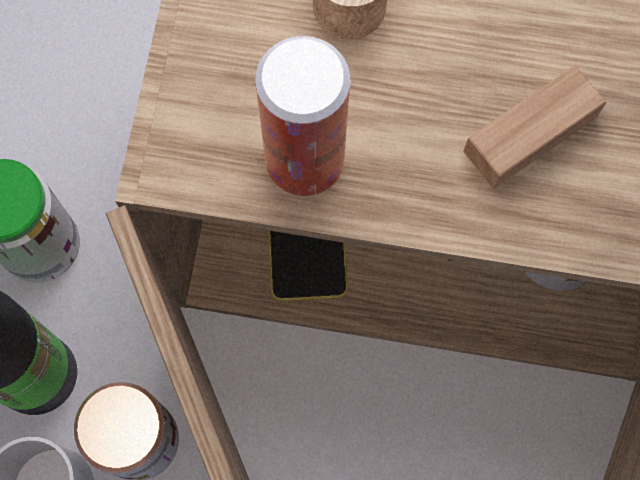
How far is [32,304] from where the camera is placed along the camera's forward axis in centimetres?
101.7

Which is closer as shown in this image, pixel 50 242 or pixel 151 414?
pixel 151 414

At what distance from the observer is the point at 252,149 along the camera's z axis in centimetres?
72.7

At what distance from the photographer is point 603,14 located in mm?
757

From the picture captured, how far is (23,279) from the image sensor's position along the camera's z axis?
3.319 feet

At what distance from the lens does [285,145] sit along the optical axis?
0.631 meters

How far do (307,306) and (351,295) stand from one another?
4.3cm

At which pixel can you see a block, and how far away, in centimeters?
[534,126], 70.4 centimeters

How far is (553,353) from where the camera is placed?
99.4 centimetres

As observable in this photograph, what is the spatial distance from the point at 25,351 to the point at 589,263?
42.7 centimetres

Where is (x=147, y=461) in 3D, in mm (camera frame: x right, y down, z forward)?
(-140, 180, 874)

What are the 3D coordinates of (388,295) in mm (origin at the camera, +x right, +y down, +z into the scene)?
(64, 52, 1009)

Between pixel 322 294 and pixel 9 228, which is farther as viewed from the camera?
pixel 322 294

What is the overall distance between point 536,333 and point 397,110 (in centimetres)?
35.0

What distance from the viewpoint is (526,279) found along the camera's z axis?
1.014m

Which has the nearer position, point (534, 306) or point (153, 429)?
point (153, 429)

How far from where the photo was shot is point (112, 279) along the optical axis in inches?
40.35

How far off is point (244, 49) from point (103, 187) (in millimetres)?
352
